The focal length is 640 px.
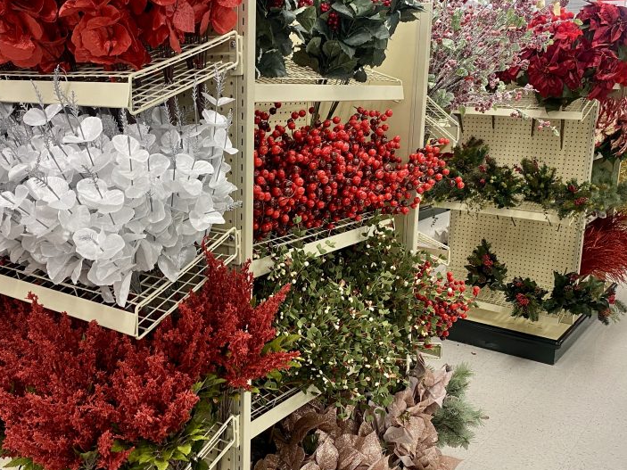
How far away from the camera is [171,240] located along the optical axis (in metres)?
1.18

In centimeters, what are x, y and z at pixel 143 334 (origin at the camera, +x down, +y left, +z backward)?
(19, 32, -118)

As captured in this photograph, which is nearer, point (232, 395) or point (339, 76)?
point (232, 395)

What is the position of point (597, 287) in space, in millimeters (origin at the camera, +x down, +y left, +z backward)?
(307, -1655, -3886)

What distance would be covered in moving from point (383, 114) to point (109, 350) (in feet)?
4.00

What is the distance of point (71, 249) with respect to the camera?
1.14 m

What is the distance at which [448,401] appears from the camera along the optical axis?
250 centimetres

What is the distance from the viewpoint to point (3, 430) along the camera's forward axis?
1.27 metres

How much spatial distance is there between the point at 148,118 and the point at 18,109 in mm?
440

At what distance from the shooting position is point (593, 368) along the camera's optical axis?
3882 mm

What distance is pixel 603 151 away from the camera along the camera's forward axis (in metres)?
4.19

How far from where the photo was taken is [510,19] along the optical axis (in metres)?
2.48

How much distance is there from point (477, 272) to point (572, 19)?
157 centimetres

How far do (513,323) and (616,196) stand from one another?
975 mm

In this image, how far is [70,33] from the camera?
1239mm

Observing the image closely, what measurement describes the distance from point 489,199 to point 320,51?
7.74ft

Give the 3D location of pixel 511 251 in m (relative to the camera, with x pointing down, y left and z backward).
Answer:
(0.11, -1.28, -4.25)

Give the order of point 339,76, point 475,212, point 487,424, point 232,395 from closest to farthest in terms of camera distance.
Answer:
point 232,395 < point 339,76 < point 487,424 < point 475,212

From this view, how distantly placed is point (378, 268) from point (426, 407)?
671 mm

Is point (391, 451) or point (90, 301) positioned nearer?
point (90, 301)

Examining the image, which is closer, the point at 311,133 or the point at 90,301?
the point at 90,301

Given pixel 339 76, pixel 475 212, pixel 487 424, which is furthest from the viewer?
pixel 475 212

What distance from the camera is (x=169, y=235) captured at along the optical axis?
1175 mm
